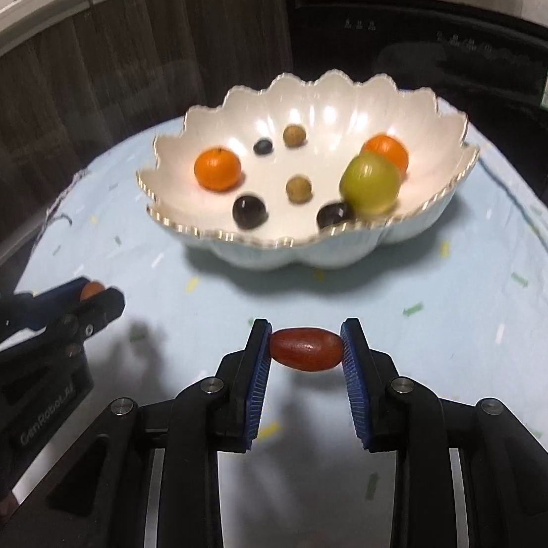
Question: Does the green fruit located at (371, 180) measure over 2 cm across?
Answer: yes

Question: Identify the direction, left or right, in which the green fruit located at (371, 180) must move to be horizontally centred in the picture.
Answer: left

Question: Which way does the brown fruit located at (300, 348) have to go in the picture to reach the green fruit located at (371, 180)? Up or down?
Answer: up

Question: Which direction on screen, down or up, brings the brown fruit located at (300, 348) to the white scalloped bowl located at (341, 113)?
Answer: up

